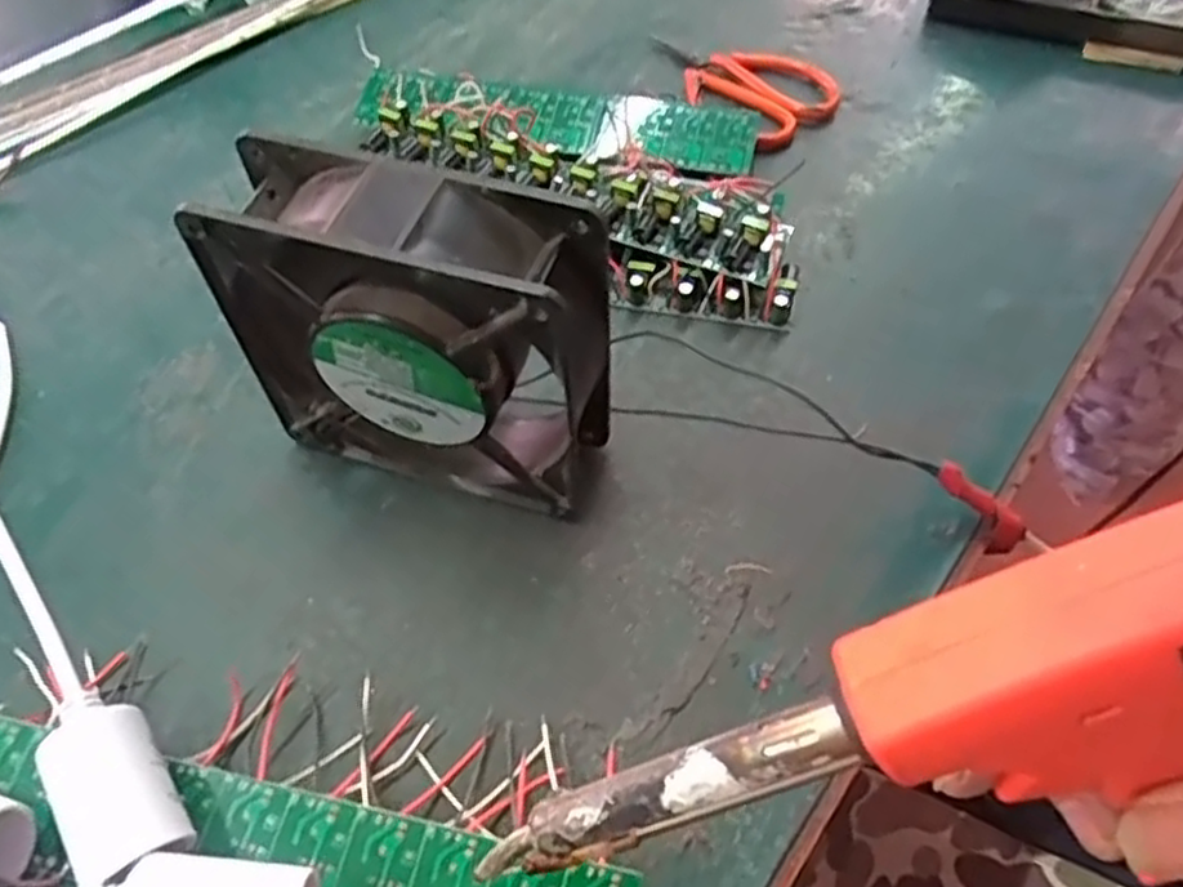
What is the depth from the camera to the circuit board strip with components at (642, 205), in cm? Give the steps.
Edges: (360, 147), (793, 265)
Actual size across the view ≈ 20.8 cm
Size in pixels = √((793 - 360)² + (265 - 147)²) = 449 px
Focal length ≈ 900 px
Depth = focal length · actual size / size in pixels = 900 · 20.8 / 449 = 41.7 cm
